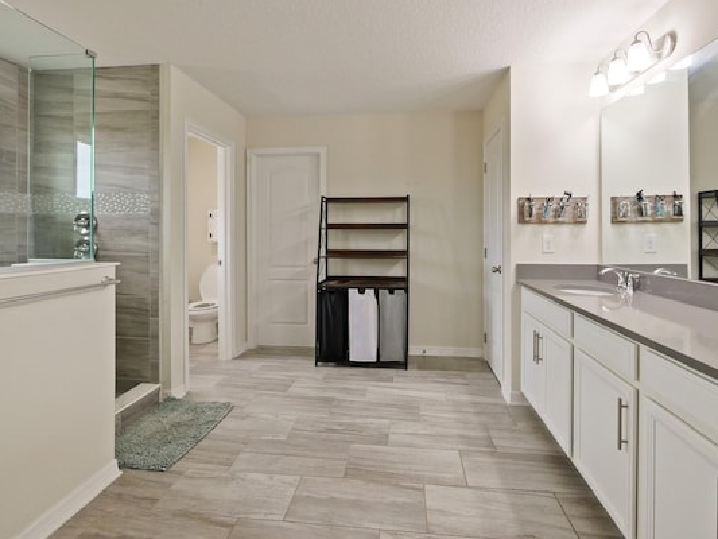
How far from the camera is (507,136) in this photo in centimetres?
257

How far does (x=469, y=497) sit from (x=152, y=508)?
1414 millimetres

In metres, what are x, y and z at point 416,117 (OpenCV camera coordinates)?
(0.60, -1.56, 3.53)

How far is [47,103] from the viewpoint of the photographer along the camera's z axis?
1953 millimetres

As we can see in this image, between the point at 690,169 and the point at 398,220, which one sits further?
the point at 398,220

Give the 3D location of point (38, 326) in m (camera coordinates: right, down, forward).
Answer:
(-1.26, 0.22, 1.46)

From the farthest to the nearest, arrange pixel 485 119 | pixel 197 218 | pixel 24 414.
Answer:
1. pixel 197 218
2. pixel 485 119
3. pixel 24 414

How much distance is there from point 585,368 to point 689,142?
1.23 metres

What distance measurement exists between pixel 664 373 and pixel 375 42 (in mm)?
2268

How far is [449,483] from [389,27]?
250cm

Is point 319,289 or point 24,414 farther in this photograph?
point 319,289

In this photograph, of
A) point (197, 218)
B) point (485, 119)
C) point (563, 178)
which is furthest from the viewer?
point (197, 218)

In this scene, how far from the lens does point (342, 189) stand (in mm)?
3699

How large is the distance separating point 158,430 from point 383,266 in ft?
7.54

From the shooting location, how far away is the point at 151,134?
2.63m

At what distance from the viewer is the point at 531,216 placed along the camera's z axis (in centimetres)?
249

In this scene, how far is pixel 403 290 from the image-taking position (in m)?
3.31

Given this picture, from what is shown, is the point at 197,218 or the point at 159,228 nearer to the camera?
the point at 159,228

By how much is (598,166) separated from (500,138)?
28.9 inches

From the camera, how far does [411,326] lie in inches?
145

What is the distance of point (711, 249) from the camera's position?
5.02 feet

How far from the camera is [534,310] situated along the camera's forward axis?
227 centimetres

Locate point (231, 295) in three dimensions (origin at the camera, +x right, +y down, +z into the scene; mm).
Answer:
(-1246, 243, 3566)
